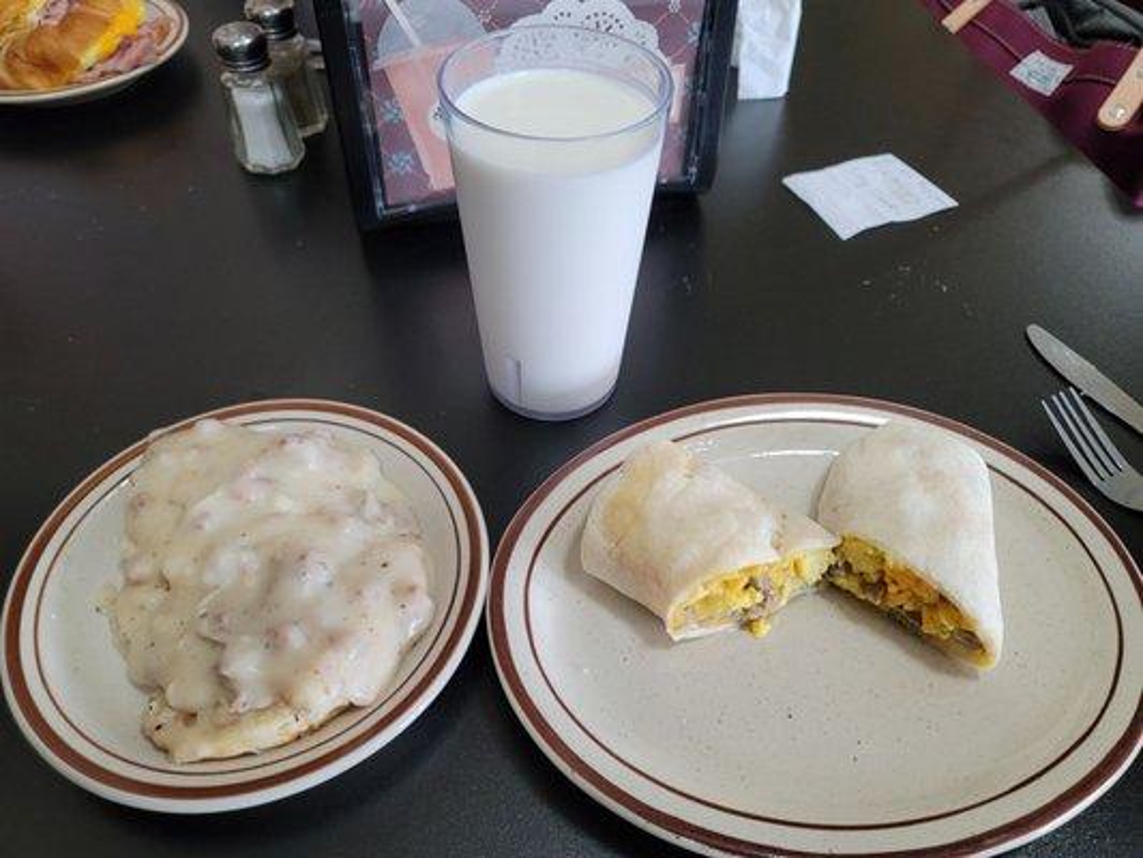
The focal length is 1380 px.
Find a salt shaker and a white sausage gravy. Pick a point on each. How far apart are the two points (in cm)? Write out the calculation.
Salt shaker: at (256, 101), depth ≈ 72.4 cm
White sausage gravy: at (262, 584), depth ≈ 48.0 cm
Gap in the image plane ≈ 23.2 cm
Depth gap = 72.4 − 48.0 = 24.4 cm
Total distance = √(gap in the image plane² + depth gap²) = √(23.2² + 24.4²) = 33.7 cm
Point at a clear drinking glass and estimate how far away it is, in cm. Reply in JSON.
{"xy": [554, 202], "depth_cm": 51.4}
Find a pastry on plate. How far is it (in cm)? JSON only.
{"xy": [700, 545], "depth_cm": 51.1}
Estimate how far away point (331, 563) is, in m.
0.486
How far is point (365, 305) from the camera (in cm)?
67.4
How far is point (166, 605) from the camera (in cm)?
49.0
